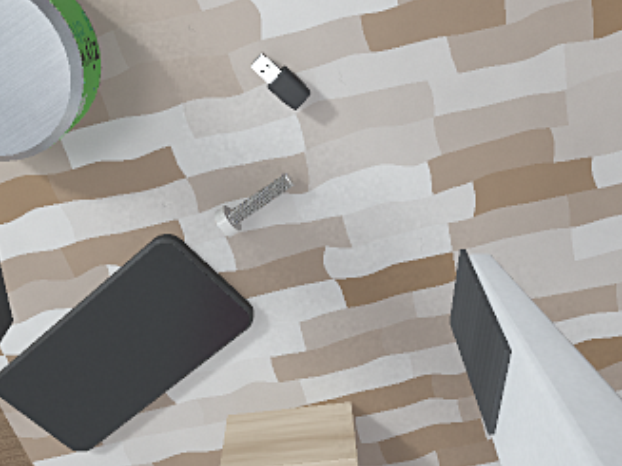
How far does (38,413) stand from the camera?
37.8cm

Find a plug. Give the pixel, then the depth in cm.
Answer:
(282,82), 28.9 cm

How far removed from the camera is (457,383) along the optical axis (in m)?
0.38

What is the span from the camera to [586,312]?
14.30 inches

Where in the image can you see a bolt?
[250,206]

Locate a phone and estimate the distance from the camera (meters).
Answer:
(124, 345), 0.357 meters

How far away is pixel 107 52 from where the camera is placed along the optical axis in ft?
0.96

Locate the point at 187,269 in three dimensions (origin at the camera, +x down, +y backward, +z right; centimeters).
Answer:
(1.8, -33.7, -6.5)

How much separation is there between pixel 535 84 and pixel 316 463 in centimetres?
22.5

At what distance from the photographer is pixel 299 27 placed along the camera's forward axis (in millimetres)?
290

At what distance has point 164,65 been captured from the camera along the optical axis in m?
0.30

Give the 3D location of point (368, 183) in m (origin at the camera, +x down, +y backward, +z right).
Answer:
(-0.026, -0.326, 0.029)

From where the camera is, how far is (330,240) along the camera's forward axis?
0.34 m

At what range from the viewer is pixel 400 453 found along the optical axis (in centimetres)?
40.7

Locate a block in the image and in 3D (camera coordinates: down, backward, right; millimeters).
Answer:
(290, 461), at (122, -353, -11)

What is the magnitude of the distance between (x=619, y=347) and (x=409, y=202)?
156 mm
